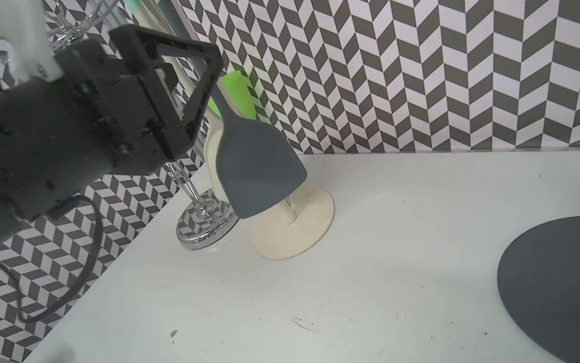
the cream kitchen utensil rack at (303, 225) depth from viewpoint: 43.2 cm
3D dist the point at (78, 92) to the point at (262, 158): 20.0 cm
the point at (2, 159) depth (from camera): 12.6 cm
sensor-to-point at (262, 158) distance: 33.4 cm
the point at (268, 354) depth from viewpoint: 30.5 cm
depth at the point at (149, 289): 46.0 cm
